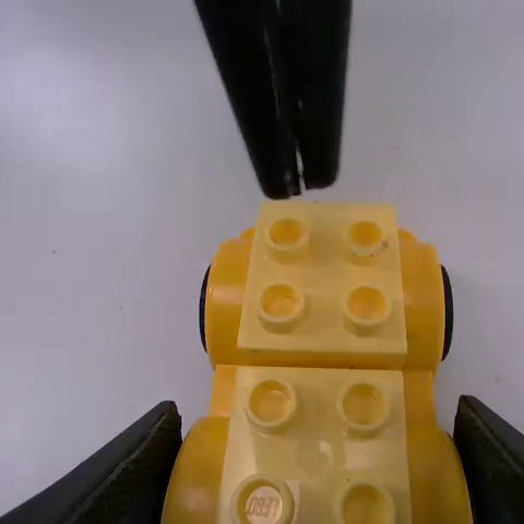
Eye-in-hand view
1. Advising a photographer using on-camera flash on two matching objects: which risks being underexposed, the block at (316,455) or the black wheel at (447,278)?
the black wheel
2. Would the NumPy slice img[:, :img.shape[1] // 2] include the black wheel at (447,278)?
no
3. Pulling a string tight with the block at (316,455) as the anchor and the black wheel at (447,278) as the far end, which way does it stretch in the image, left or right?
right
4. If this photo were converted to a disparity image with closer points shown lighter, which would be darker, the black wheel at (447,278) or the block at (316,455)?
the black wheel
